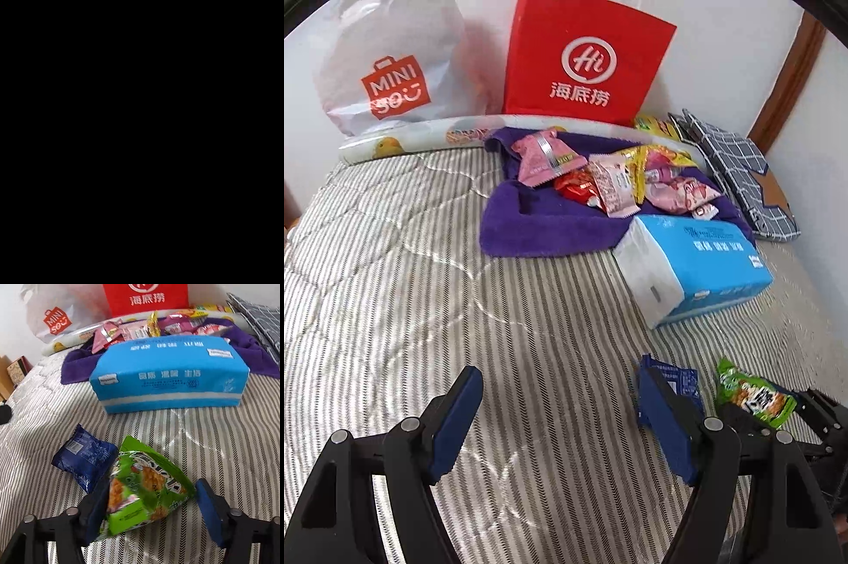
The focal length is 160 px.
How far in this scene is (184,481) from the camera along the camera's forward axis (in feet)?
0.355

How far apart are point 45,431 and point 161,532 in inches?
7.67

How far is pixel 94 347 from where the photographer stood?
30.5cm

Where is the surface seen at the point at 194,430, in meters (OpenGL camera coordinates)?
(0.053, -0.006, -0.149)

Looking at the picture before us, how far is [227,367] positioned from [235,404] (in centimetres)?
5.3

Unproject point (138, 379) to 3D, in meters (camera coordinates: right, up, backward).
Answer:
(-0.001, 0.041, -0.143)

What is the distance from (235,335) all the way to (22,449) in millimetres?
419

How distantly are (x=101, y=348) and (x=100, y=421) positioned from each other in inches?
7.71

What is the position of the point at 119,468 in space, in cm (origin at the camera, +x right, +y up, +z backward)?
(-1.4, -2.8, -9.8)

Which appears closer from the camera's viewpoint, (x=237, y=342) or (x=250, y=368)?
(x=250, y=368)

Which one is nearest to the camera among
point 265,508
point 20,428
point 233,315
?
point 265,508

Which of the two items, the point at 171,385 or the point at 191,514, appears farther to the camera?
the point at 171,385

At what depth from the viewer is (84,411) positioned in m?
0.205

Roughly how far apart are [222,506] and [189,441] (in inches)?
3.08

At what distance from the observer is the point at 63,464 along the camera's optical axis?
0.139 meters

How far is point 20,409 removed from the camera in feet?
0.903

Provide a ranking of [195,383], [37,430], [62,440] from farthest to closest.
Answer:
[37,430]
[62,440]
[195,383]

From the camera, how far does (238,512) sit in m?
0.062

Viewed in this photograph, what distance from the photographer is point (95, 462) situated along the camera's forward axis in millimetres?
135

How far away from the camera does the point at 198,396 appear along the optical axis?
15.2 cm

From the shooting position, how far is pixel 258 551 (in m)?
0.066

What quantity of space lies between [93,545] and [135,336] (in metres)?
0.305

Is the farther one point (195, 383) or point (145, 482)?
point (195, 383)
